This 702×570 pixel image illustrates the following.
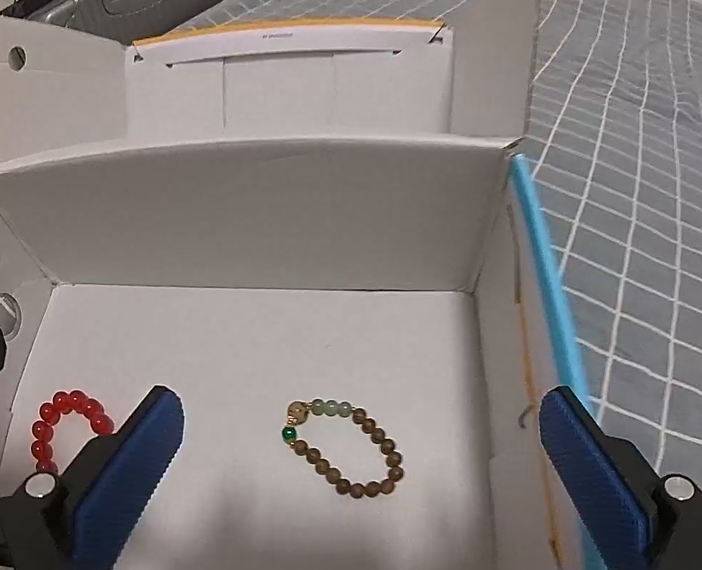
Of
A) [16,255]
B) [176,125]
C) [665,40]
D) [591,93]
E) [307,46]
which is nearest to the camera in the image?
[16,255]

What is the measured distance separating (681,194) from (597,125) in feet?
0.426

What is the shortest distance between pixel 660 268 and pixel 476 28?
0.798 feet

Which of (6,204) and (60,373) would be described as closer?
(6,204)

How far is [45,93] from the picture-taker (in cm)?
27.6

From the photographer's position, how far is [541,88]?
48.1cm

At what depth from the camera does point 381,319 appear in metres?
0.282

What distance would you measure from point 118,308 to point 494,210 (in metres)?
0.263

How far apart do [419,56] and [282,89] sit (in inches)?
5.42

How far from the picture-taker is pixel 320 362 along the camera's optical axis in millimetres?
267

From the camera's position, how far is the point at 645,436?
0.222 metres

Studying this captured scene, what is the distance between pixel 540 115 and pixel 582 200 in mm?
146

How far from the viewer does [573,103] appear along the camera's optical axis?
1.515ft

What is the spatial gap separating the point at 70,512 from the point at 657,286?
14.61 inches

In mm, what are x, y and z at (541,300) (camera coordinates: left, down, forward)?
(-72, 6, 158)

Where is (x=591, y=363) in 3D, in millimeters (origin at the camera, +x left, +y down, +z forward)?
(-155, 52, 255)

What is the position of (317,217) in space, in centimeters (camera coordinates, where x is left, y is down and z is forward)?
(1.9, -3.7, 24.2)

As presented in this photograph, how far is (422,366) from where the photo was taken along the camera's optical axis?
10.31 inches

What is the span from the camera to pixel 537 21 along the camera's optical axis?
172 millimetres

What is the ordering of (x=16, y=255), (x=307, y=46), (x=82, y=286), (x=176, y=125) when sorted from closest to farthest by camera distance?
(x=16, y=255)
(x=82, y=286)
(x=307, y=46)
(x=176, y=125)

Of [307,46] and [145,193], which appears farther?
[307,46]

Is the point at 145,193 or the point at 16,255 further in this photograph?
the point at 16,255

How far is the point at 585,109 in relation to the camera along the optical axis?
0.454 metres
